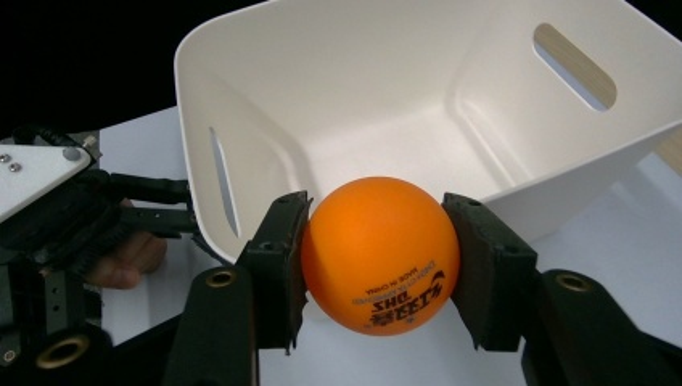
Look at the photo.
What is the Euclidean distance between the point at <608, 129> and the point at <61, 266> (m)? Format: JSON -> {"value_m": 0.350}
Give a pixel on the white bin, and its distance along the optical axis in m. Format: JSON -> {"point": [386, 103], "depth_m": 0.339}
